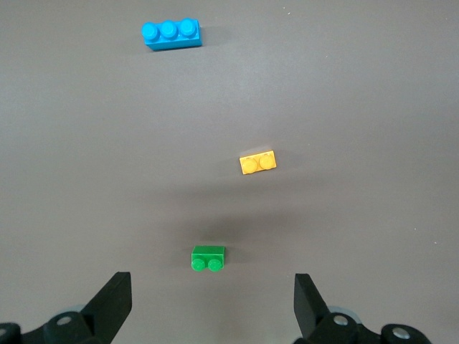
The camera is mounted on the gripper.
In the real world, the longest dimension of the yellow block is about 61 millimetres.
A gripper closing on the yellow block needs an opening of about 32 millimetres.
To grasp the green two-stud brick near x=209, y=259, the gripper must open about 63 millimetres.
Judging by eye, the yellow block is 495 millimetres from the camera.
Along the camera's viewing axis, the blue three-stud brick near x=172, y=34 is 455 millimetres out.
The straight-line distance between the green two-stud brick near x=209, y=259 and the yellow block near x=257, y=163 is 208 millimetres.
Looking through the camera, the green two-stud brick near x=209, y=259 is about 535 millimetres away.
